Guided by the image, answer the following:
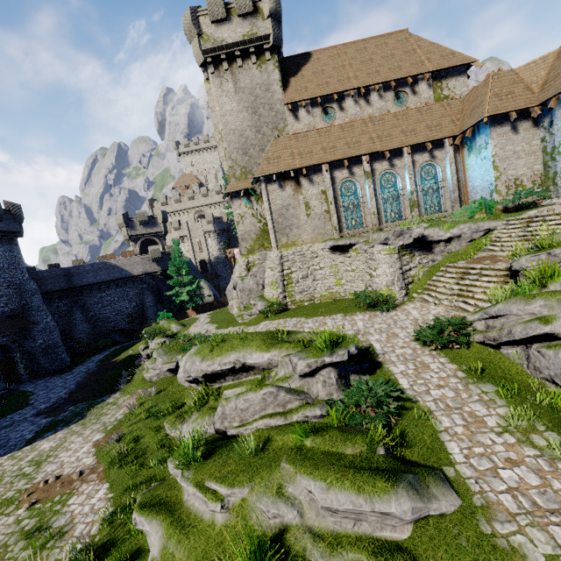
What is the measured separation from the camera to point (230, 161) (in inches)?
958

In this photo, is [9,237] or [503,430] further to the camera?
[9,237]

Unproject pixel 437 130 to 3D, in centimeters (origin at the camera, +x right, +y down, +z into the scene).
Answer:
(1152, -1100, 2053)

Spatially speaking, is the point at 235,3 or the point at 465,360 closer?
the point at 465,360

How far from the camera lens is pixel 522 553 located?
171 inches

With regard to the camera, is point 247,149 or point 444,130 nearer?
point 444,130

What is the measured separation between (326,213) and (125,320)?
31345 mm

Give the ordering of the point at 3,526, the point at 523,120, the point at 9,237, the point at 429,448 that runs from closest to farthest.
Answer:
the point at 429,448
the point at 3,526
the point at 523,120
the point at 9,237

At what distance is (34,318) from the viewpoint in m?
28.0

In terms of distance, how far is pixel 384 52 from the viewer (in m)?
24.3

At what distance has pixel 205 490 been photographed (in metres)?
5.98

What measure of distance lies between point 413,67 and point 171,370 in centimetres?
2947

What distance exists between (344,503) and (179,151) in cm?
7939

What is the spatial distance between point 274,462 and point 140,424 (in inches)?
398

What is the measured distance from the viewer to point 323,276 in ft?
69.4

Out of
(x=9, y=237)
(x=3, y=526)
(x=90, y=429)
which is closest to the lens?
(x=3, y=526)

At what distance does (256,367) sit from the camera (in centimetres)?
1119

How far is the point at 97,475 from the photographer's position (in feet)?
36.1

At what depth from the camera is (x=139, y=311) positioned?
127 feet

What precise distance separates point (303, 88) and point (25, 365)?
1412 inches

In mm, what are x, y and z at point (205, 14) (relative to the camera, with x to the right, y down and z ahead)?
(-5987, -21251, 22406)

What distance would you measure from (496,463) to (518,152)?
1990 cm

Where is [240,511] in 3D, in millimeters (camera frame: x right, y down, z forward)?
(-785, 4545, 5520)
